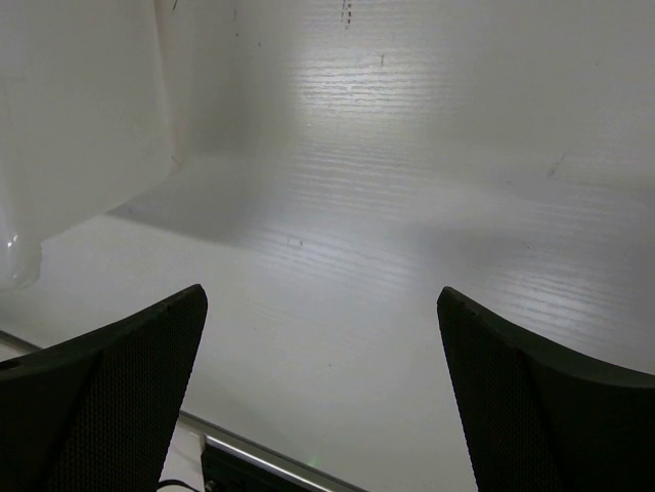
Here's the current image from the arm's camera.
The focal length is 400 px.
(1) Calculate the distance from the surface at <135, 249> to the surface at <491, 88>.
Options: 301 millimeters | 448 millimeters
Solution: 301 millimeters
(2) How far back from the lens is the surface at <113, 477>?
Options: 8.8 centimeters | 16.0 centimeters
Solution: 8.8 centimeters
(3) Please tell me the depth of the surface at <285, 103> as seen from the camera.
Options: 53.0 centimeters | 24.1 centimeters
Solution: 24.1 centimeters
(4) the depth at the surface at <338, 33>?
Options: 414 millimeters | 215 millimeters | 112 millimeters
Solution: 215 millimeters
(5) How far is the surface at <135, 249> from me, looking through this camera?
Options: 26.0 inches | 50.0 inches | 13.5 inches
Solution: 13.5 inches
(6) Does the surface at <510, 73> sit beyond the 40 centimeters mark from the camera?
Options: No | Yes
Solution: No
